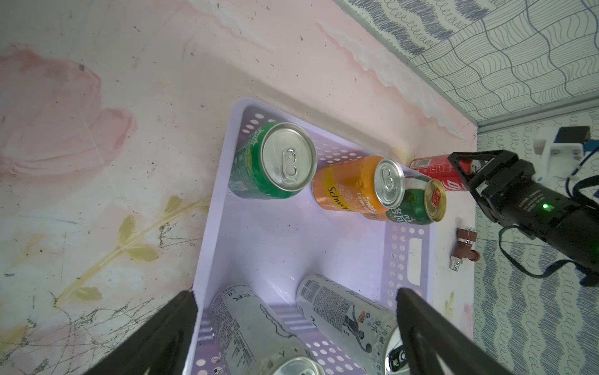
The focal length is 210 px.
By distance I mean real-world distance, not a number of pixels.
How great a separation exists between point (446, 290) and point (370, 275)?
0.886 ft

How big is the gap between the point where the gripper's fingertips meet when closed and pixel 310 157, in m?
0.120

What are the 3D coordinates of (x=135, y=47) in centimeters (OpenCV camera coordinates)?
(-17.2, -13.6, 22.5)

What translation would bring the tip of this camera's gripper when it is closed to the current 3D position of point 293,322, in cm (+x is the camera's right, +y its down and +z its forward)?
(-0.3, 13.1, 19.7)

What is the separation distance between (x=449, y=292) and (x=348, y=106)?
48.1cm

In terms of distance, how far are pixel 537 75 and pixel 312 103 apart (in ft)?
1.868

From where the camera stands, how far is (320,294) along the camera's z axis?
0.851 feet

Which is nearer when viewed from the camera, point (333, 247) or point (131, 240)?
point (131, 240)

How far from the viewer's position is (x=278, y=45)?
1.032 ft

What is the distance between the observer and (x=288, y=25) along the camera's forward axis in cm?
32.6

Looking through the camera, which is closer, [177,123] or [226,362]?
[226,362]

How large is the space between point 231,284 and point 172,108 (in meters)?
0.205

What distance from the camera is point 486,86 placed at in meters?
0.548

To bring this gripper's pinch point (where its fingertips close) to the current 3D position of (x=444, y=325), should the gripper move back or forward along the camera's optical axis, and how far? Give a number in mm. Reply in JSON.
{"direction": "back", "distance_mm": 24}

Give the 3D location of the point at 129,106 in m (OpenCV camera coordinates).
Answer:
(-0.173, -0.075, 0.219)

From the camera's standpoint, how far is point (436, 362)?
80mm

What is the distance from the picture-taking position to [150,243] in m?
0.220

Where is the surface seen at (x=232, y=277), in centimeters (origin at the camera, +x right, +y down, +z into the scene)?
(-7.7, 10.7, 25.6)

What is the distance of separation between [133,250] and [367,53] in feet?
1.564

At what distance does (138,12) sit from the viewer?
0.229m

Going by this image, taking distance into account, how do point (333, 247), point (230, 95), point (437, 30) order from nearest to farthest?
point (230, 95) < point (333, 247) < point (437, 30)

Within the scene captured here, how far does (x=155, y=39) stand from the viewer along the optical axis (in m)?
0.235

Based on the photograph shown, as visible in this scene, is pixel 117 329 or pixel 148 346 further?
pixel 117 329

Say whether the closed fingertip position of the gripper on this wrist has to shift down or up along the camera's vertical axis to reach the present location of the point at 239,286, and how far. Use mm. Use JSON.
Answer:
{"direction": "down", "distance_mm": 61}

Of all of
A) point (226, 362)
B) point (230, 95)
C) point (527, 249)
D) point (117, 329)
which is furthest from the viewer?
point (527, 249)

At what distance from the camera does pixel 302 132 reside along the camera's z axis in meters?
0.187

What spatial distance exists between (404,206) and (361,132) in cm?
15.8
